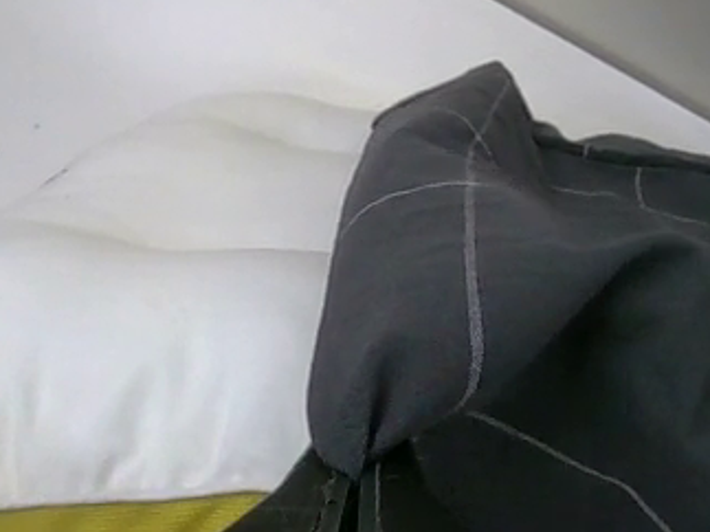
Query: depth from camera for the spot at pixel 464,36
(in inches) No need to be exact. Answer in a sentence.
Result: The range from the camera to the spot at pixel 464,36 is 22 in.
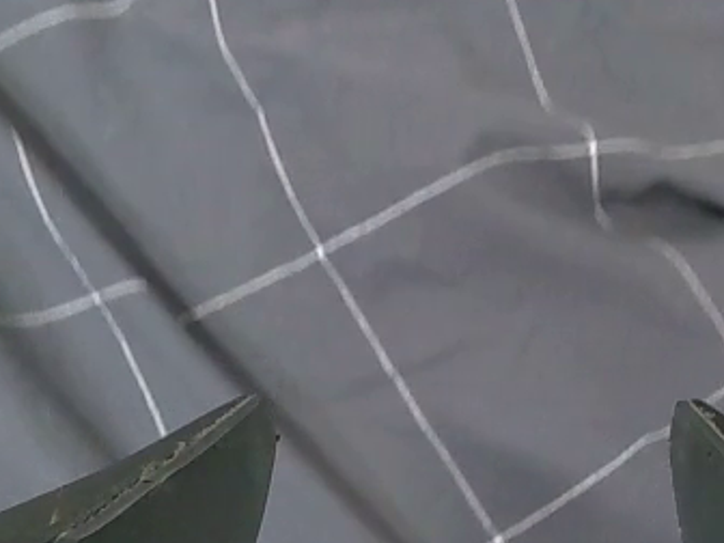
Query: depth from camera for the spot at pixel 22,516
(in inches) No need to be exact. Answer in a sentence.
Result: The range from the camera to the spot at pixel 22,516 is 4 in.
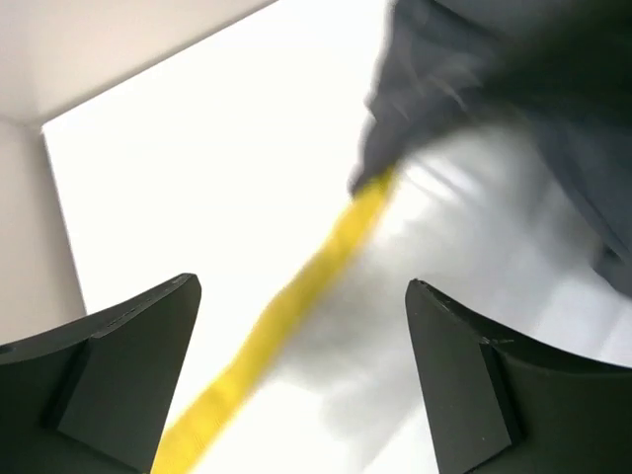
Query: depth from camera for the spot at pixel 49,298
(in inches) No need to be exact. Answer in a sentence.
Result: The range from the camera to the spot at pixel 49,298 is 20 in.
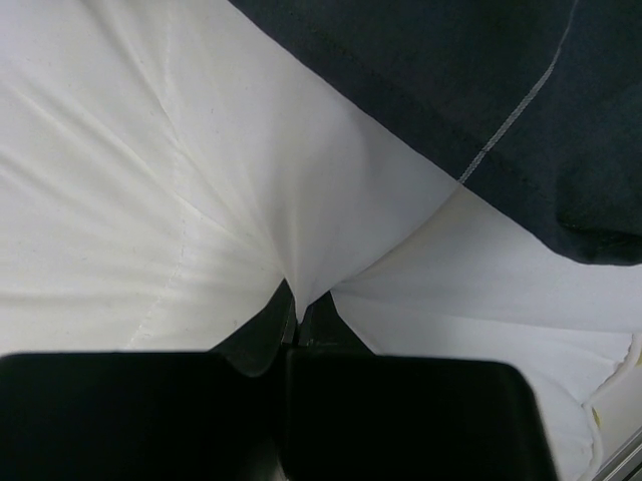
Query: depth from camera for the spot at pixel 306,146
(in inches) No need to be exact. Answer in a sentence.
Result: The range from the camera to the spot at pixel 306,146 is 6 in.
